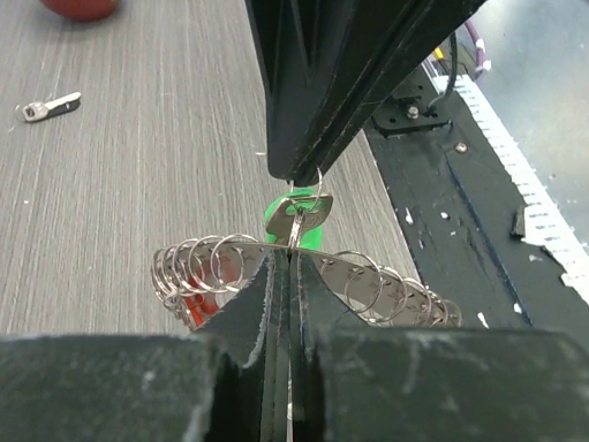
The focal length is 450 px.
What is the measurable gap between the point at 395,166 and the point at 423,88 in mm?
101

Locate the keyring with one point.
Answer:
(385,279)

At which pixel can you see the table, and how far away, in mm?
(103, 191), 368 mm

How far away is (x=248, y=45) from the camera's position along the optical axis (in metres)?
0.484

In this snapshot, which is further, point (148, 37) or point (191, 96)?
point (148, 37)

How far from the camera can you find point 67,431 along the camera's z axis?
30 millimetres

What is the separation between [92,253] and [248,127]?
0.171m

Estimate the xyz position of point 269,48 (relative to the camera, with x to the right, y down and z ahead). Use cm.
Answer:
(-0.8, -5.6, 14.6)

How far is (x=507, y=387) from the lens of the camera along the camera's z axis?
0.032 m

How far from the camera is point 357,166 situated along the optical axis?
0.381 meters

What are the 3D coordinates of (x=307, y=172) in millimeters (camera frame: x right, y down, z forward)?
(4, -16, 148)

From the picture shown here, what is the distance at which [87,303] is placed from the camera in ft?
1.021

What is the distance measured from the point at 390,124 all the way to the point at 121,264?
9.91 inches

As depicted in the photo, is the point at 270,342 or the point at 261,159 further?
the point at 261,159

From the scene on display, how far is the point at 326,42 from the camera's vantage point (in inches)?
4.85

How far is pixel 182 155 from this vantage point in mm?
389

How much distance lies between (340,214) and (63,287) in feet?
0.679

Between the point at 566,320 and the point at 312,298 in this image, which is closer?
the point at 312,298

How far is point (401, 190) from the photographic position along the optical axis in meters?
0.366
